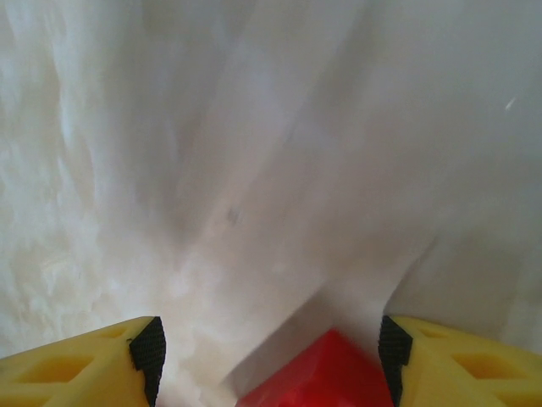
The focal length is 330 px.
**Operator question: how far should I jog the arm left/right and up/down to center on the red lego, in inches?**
right by 0.6 inches and down by 0.2 inches

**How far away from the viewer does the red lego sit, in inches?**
3.5 inches

